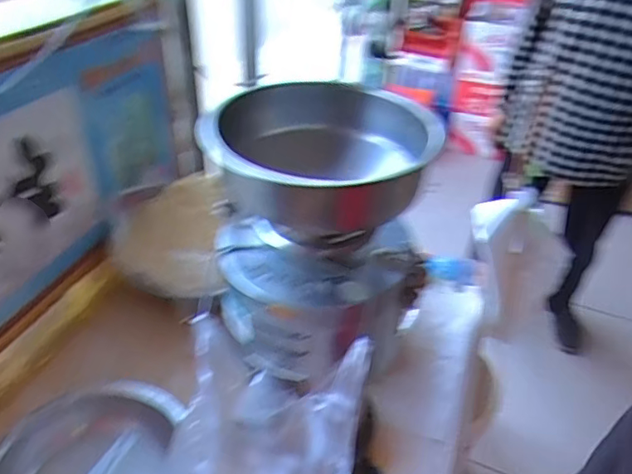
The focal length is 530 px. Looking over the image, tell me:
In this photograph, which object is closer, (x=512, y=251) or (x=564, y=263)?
(x=512, y=251)

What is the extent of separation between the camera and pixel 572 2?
1.23m

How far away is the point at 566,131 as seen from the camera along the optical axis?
4.516ft

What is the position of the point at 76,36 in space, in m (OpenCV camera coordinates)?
(-0.441, -0.370, 0.982)

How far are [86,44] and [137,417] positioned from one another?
2.291 ft

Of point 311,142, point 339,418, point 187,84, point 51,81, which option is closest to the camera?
point 339,418

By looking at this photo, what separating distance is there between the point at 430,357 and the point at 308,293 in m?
0.62

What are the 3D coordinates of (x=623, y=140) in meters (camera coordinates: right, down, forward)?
(0.788, -0.248, 1.366)

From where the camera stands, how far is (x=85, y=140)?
1.12m

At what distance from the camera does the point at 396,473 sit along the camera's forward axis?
0.93 m

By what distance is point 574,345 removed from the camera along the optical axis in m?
1.96

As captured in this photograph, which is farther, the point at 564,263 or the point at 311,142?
the point at 564,263

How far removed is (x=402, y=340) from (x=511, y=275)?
1.071ft

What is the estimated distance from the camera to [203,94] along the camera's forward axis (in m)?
1.37

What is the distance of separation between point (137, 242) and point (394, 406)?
67.5cm

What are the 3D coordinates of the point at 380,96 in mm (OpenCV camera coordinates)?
(82, -179, 677)

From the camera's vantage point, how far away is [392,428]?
0.97m

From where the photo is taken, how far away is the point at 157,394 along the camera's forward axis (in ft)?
3.11

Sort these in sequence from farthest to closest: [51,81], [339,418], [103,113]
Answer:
[103,113]
[51,81]
[339,418]

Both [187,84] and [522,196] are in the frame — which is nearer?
[522,196]

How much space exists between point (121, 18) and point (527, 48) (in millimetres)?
1022

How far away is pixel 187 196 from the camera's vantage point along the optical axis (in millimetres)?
1243

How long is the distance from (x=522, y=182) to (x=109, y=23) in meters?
0.93
